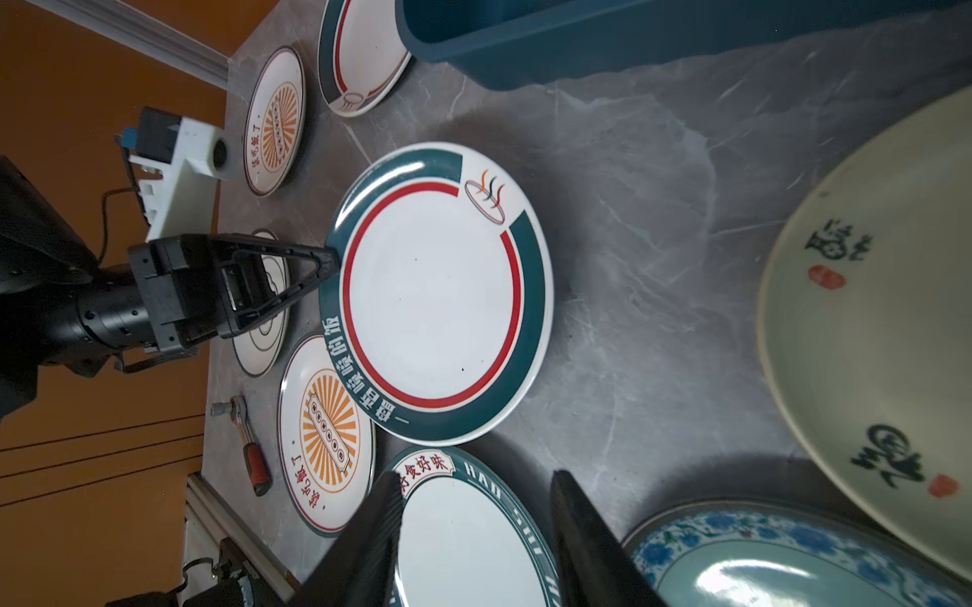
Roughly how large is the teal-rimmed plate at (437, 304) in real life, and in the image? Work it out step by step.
Real size ≈ 17.8 cm
Edges: (413, 441), (461, 146)
Size in pixels = √((461 - 413)² + (441 - 146)²) = 299 px
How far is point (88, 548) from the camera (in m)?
0.55
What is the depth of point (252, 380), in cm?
48.3
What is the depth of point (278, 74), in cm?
46.0
